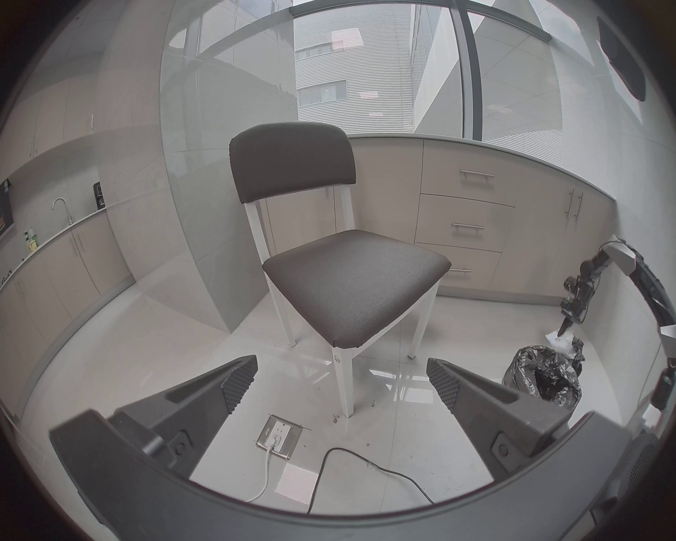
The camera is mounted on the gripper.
I want to know how far the surface at [427, 155] is from the camera. I need it in inches. approx. 23.6 inches
Let me know the depth of the surface at [325, 385]. I need it in inches. approx. 23.1 inches
Determine the distance from the surface at [427, 155] to the surface at [177, 246]. I need it in inches. approx. 41.3 inches
Nearer to camera: the surface at [177, 246], or the surface at [381, 292]? the surface at [381, 292]
Quick one: depth of the surface at [467, 123], in inches? approx. 30.4 inches
